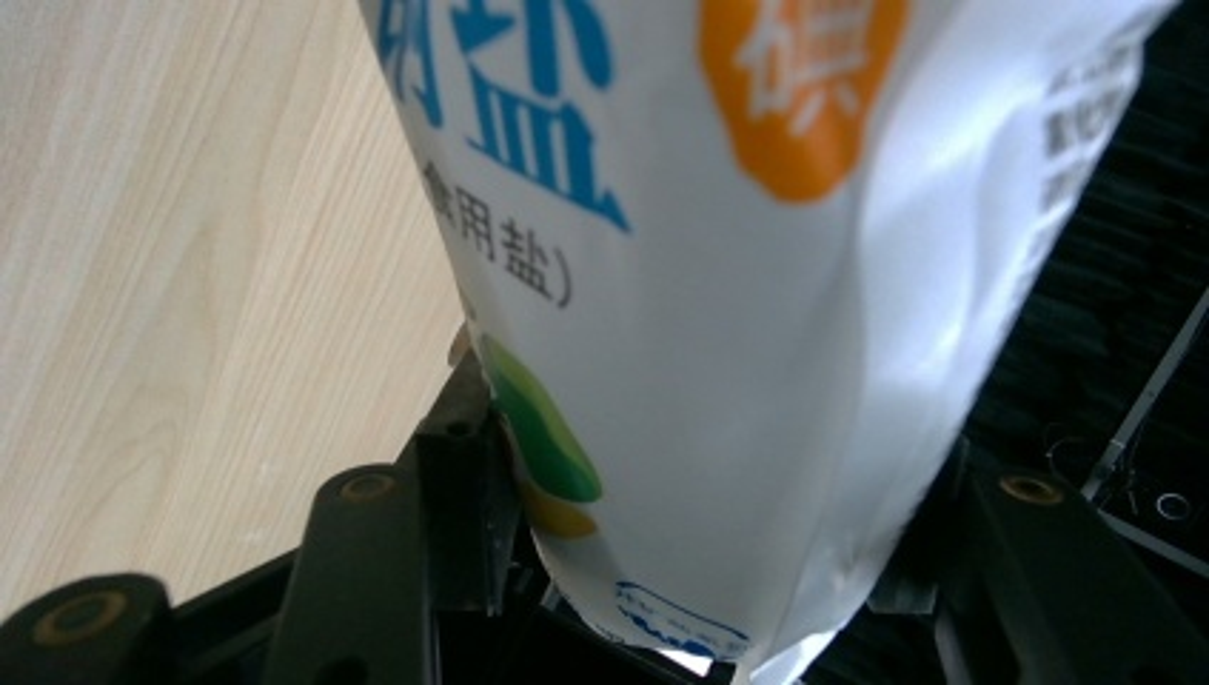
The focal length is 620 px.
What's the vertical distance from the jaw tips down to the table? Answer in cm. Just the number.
14.9
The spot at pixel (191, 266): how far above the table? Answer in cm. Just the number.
0.0
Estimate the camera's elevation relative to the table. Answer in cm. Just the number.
15.3
